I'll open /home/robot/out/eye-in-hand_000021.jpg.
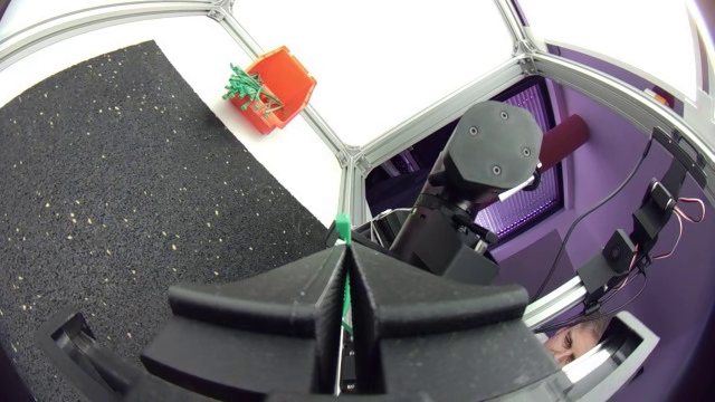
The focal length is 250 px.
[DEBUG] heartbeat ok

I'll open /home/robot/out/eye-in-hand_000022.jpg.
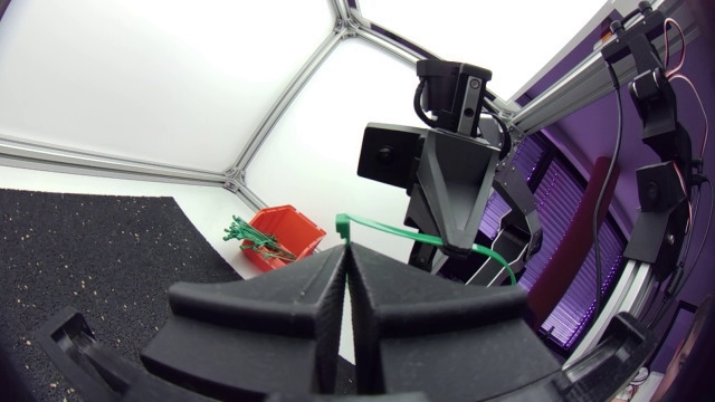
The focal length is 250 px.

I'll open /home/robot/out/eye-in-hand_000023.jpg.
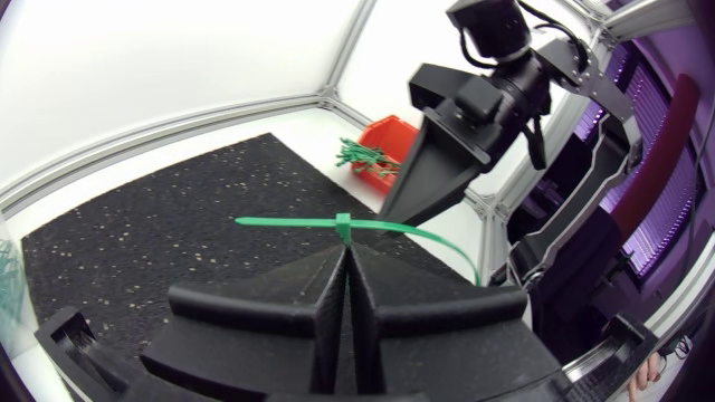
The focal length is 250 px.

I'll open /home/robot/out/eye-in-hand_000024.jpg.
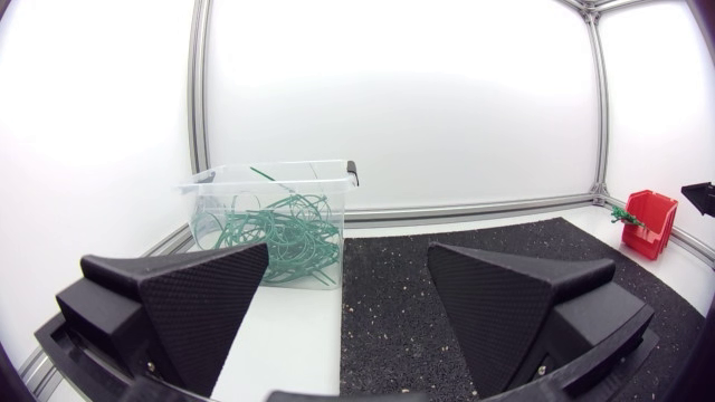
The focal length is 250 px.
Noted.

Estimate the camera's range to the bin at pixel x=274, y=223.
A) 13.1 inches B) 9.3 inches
A) 13.1 inches

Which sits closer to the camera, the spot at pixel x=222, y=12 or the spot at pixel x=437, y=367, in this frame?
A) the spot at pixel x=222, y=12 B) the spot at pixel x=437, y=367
B) the spot at pixel x=437, y=367

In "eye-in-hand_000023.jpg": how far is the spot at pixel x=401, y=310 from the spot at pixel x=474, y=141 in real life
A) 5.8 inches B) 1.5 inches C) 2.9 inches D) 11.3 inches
A) 5.8 inches

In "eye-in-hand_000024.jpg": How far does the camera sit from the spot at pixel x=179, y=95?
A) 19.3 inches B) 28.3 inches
A) 19.3 inches

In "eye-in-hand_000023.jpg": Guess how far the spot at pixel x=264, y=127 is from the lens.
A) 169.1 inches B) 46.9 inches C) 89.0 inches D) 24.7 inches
D) 24.7 inches

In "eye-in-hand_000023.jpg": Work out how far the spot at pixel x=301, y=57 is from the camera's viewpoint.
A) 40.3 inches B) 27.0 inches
B) 27.0 inches

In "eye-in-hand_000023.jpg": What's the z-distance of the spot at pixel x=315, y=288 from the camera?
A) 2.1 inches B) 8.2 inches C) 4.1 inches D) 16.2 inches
A) 2.1 inches

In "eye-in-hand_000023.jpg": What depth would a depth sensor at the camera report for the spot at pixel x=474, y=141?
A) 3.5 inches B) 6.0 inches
B) 6.0 inches

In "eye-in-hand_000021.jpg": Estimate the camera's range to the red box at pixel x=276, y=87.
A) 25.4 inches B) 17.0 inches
A) 25.4 inches

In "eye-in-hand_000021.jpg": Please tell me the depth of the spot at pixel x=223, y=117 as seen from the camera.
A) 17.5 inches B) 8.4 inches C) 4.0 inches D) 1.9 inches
A) 17.5 inches

